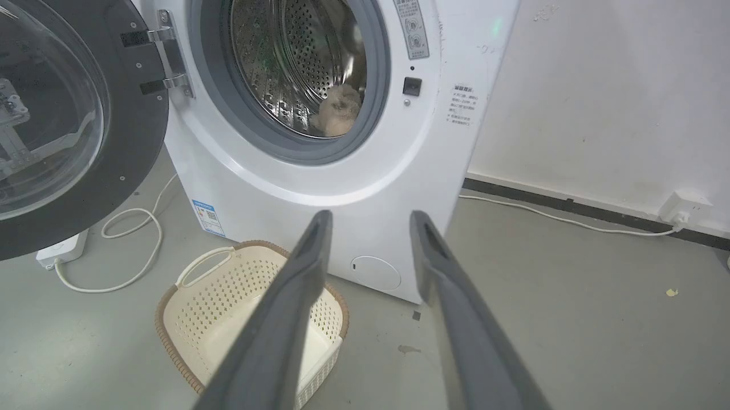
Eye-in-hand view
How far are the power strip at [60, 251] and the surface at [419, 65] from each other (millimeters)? That's roughly 975 millimetres.
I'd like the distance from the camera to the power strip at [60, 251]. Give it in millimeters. Maybe 692 millimetres.
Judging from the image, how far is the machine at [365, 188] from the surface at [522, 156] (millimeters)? approx 645 millimetres
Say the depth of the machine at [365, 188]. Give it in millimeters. Close to 490 millimetres.
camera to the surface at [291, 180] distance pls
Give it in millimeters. Close to 550 millimetres.
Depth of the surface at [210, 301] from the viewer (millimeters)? Depth: 562 millimetres.
